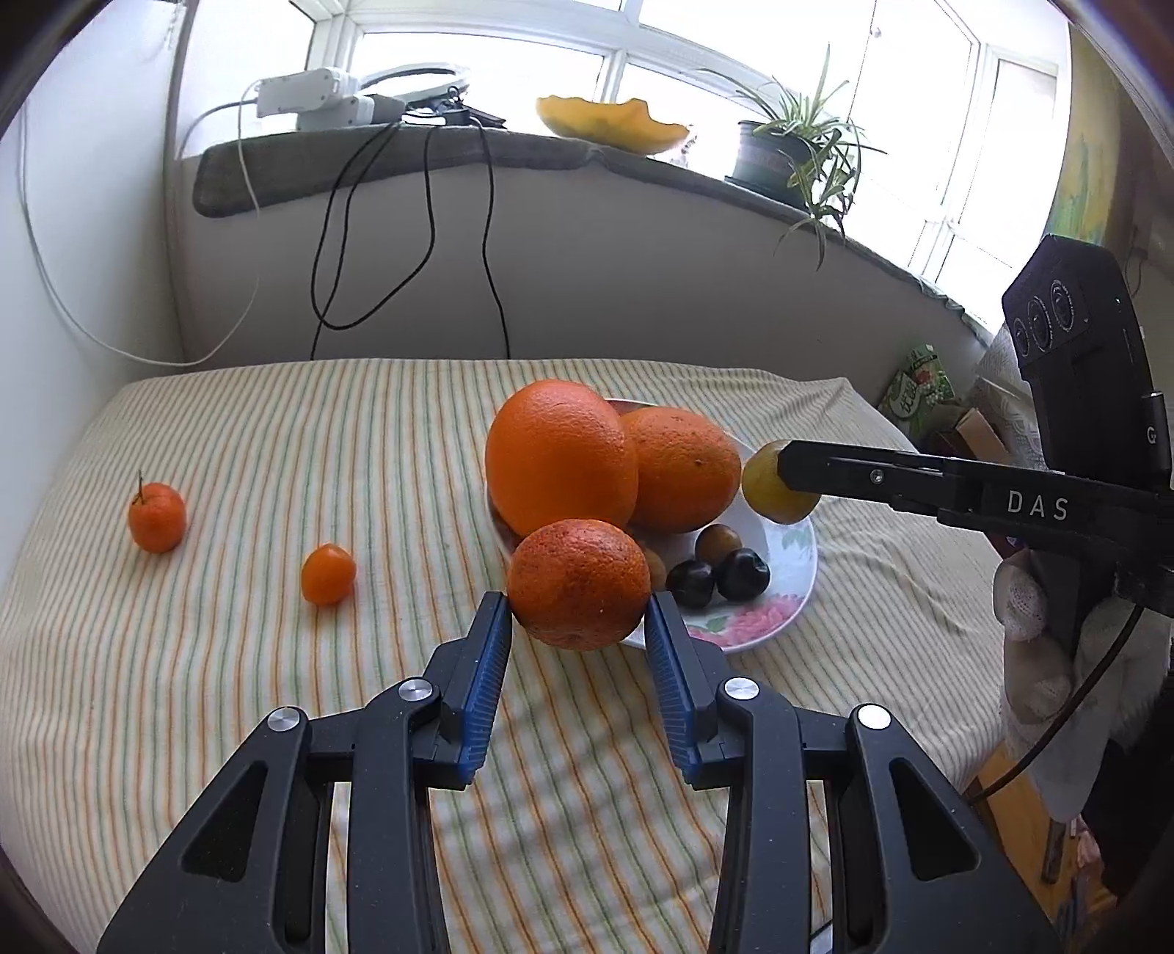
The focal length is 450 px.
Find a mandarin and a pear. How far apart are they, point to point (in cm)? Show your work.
Mandarin: pixel (579, 585), depth ≈ 10.6 cm
Pear: pixel (771, 481), depth ≈ 16.1 cm
Gap across the image ≈ 7.8 cm
Depth gap = 16.1 − 10.6 = 5.5 cm
Distance = √(gap across the image² + depth gap²) = √(7.8² + 5.5²) = 9.5 cm
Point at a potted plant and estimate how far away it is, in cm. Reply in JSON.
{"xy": [793, 147], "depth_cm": 38.8}
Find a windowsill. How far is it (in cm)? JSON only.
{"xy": [439, 158], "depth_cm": 33.2}
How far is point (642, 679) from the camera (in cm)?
18.0
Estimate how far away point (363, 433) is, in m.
0.26
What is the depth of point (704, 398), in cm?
38.4
